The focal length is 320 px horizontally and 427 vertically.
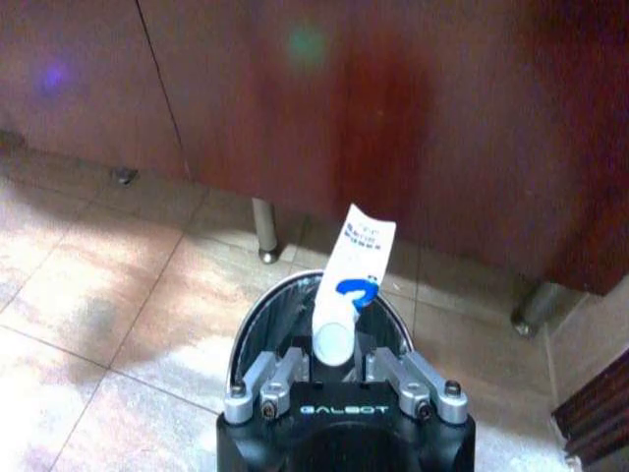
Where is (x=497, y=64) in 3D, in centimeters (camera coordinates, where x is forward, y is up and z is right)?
(38.1, 16.1, 21.5)

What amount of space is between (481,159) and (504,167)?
0.034 metres

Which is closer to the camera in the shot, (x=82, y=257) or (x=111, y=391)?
(x=111, y=391)

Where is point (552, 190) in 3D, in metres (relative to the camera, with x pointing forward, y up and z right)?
(0.454, 0.058, 0.335)

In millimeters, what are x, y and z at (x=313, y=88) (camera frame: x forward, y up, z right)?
(465, 170, -7)

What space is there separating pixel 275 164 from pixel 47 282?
0.635m

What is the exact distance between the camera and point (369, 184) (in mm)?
538

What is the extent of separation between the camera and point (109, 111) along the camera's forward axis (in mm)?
600

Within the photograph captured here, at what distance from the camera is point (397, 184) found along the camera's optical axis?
0.522 m

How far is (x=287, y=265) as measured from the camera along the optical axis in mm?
807

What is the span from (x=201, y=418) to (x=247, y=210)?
0.425m

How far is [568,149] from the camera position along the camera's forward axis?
1.363 feet

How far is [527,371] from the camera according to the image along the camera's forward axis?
26.35 inches

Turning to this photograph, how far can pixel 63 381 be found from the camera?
648mm

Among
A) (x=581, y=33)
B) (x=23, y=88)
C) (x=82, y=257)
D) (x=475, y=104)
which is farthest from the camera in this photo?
(x=82, y=257)

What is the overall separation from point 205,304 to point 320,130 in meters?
0.430

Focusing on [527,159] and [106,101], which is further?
[106,101]

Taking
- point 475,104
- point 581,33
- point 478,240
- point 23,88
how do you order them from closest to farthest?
point 581,33 < point 475,104 < point 478,240 < point 23,88

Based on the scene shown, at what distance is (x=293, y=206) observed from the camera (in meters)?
0.622

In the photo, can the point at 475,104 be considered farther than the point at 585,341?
No

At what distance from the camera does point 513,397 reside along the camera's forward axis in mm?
641

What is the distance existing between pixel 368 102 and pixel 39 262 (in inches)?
33.96

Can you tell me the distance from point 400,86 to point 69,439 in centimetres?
73.6
